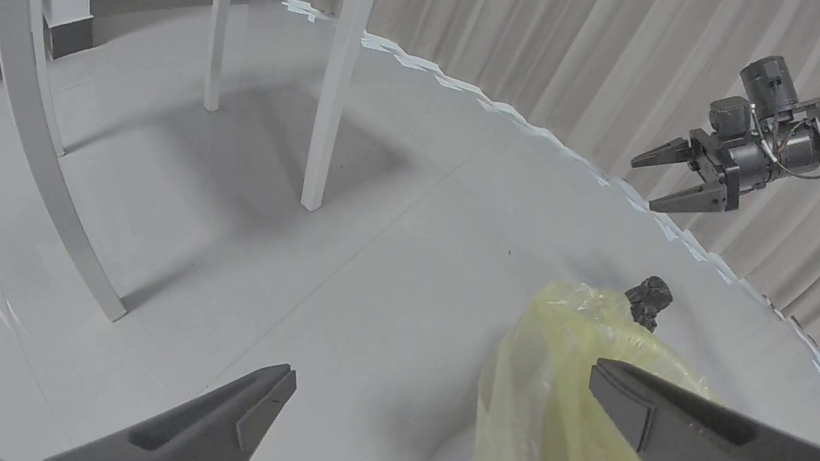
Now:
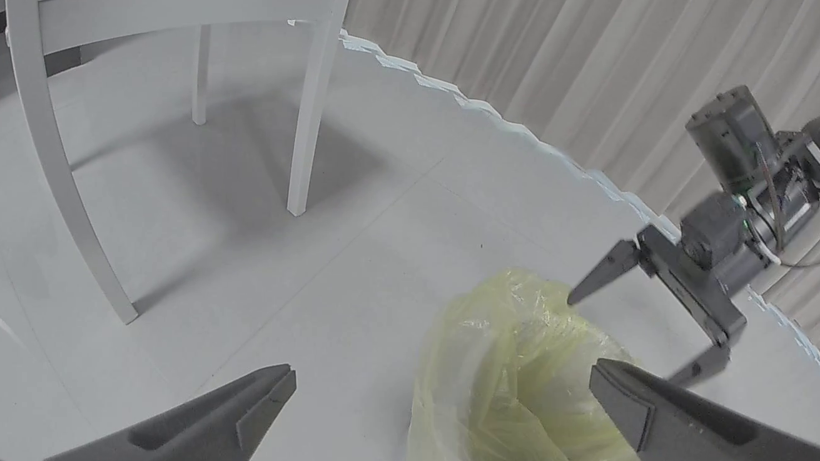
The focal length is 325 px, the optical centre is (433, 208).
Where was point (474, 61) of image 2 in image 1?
[499, 63]
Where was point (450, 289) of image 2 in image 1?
[476, 298]
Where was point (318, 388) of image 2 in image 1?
[329, 405]
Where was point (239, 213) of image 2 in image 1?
[248, 205]
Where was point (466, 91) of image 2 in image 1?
[489, 93]
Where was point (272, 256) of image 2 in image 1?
[282, 253]
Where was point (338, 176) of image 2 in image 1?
[357, 171]
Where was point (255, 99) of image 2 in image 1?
[271, 89]
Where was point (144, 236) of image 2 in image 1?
[142, 223]
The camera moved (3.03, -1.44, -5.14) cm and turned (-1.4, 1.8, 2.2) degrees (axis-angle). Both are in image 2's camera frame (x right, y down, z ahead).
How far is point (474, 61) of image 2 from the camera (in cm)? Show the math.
Match in image 1: (499, 63)
Lens distortion: too large to triangulate
Estimated depth: about 131.9 cm
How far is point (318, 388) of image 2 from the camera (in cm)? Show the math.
Match in image 1: (329, 405)
Lens distortion: too large to triangulate
Estimated depth: about 37.8 cm
